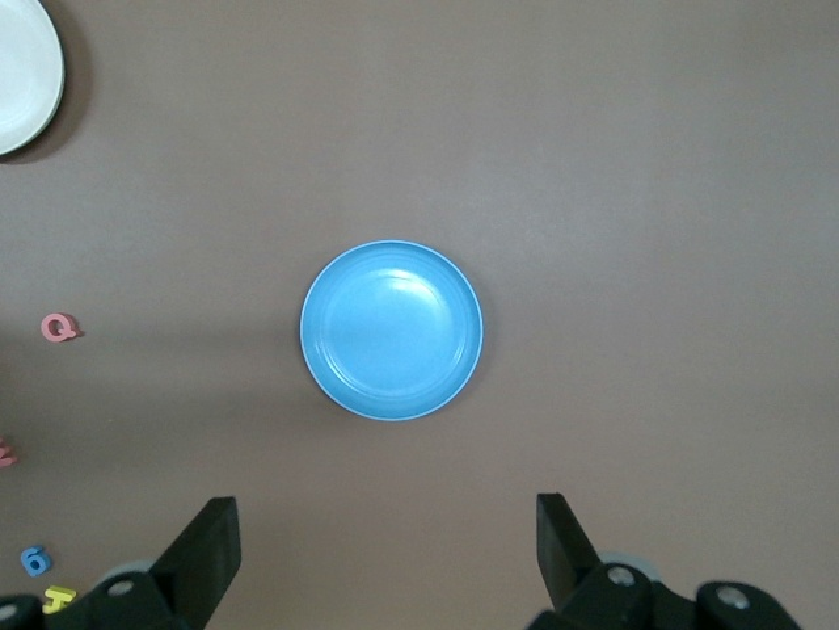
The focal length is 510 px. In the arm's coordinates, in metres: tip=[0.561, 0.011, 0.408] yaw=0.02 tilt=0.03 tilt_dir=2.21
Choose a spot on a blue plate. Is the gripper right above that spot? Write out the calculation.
Blue plate: at (391, 330)
Going straight down, the gripper lands at: (416, 338)
Gap right in the picture ≈ -0.028 m
Gap up in the picture ≈ 0.010 m
Picture right, in the arm's axes = (cos(yaw), sin(yaw)) = (cos(0.02), sin(0.02)) = (1.000, 0.020)
Picture up, in the arm's axes = (-sin(yaw), cos(yaw)) = (-0.020, 1.000)
Move = gap right × picture right + gap up × picture up = -0.028 × (1.000, 0.020) + 0.010 × (-0.020, 1.000) = (-0.028, 0.009) m
Goal = tip + move = (0.561, 0.011) + (-0.028, 0.009) = (0.533, 0.020) m
Distance to move = √((-0.028)² + 0.009²) = 0.029 m
Lined up (within 0.02 m)? 0.029 ≥ 0.02, so no
